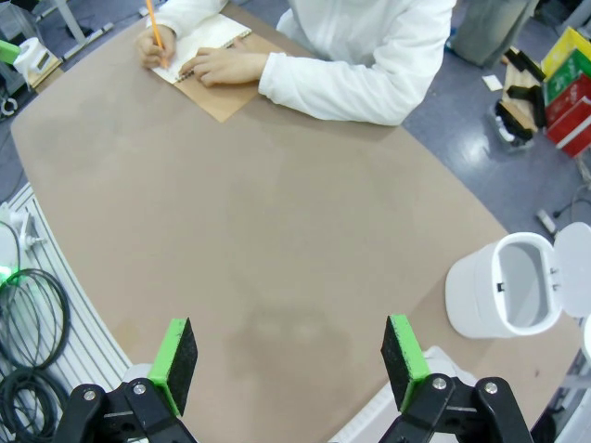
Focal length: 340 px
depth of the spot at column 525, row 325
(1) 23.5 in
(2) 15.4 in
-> 2
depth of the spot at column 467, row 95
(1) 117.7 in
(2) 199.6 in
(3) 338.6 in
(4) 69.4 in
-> 4
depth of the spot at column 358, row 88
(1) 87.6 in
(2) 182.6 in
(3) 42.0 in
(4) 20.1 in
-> 4
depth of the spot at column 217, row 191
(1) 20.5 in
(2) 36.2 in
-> 1
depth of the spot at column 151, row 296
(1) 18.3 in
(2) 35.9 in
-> 1
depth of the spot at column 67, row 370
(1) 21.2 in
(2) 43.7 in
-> 1
